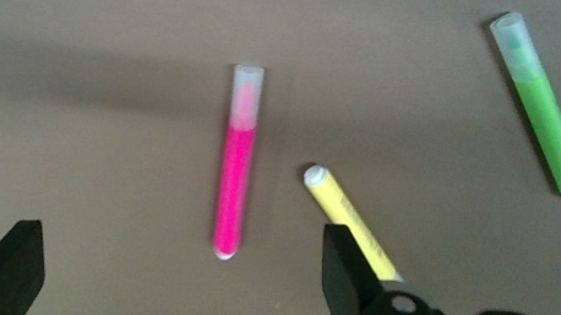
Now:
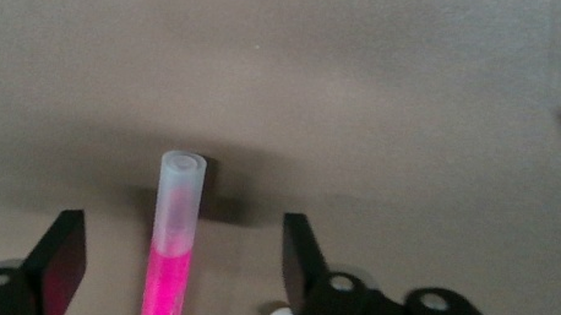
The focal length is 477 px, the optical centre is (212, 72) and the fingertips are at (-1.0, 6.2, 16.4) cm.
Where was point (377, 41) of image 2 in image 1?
out of view
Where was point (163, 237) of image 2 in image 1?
[237, 118]
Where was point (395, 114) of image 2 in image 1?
[379, 31]
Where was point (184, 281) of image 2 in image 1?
[251, 147]
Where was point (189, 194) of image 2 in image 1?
[253, 89]
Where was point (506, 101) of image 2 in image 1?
[446, 18]
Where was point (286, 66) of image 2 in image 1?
[310, 5]
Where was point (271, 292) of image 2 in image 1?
[307, 156]
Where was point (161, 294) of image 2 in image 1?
[236, 157]
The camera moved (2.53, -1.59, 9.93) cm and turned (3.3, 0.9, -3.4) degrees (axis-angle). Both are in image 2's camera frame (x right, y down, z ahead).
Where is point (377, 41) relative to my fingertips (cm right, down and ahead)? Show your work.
Same point in image 1: out of view, so can't triangulate
Depth ≈ 14.8 cm
Right of the camera = (x - centre x) × depth / focal length = (377 - 212) × 14.8 / 477 = 5.1 cm
Down from the camera = (y - centre y) × depth / focal length = (41 - 72) × 14.8 / 477 = -1.0 cm
Offset = (right, down, depth) - fingertips = (5.1, -1.0, 14.8) - (-1.0, 6.2, 16.4) = (6.1, -7.2, -1.6) cm
Is that point where the fingertips would close? no
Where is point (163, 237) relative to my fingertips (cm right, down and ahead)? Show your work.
Same point in image 1: (237, 118)
Lens distortion: small
Corrected for the turn = (237, 118) rotated by (-3.3, -0.9, 3.4) degrees = (226, 147)
Shift in y = 147 - 237 = -90 px
Pixels from centre = 147 - 72 = 75 px
Depth = (focal length × move down - pixels from centre × move ahead) / shift = (477 × (-1.59) - 75 × 9.93) / (-90) = (-758.43 - 744.75) / (-90) = -1503.18 / (-90) = 16.7 cm
Right of the camera = (x - centre x) × depth / focal length = (163 - 212) × 16.7 / 477 = -1.7 cm
Down from the camera = (y - centre y) × depth / focal length = (237 - 72) × 16.7 / 477 = 5.8 cm
Offset = (right, down, depth) - fingertips = (-1.7, 5.8, 16.7) - (-1.0, 6.2, 16.4) = (-0.7, -0.4, 0.3) cm
Is that point where the fingertips would close? yes
